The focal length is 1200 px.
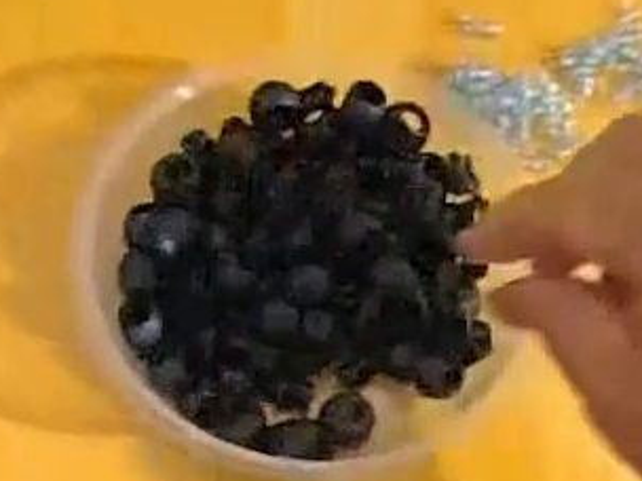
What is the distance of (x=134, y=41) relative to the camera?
1.505 ft

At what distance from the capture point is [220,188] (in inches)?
14.97

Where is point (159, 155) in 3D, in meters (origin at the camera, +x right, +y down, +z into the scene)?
(-0.052, -0.028, 0.390)

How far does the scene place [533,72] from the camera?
1.509 ft

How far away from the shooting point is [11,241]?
413mm

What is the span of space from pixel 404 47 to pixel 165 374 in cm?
16.6

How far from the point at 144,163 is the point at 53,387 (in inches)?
3.17

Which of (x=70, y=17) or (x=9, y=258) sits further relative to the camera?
(x=70, y=17)

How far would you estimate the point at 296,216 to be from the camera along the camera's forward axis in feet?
1.271

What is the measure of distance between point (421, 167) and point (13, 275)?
0.143 meters

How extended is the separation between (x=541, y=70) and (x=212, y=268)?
0.164 metres

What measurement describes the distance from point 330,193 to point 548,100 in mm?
111

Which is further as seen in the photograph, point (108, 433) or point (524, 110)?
point (524, 110)

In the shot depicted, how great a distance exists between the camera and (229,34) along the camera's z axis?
0.458 m

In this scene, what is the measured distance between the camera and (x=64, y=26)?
459mm

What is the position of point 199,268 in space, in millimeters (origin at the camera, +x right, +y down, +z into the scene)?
(-38, 9, 376)

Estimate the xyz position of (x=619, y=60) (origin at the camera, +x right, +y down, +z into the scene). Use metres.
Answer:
(0.117, -0.071, 0.468)

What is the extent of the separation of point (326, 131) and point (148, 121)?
0.058 meters

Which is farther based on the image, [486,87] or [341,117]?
[486,87]

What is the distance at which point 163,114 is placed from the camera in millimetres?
392

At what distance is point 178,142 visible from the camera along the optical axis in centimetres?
39.3
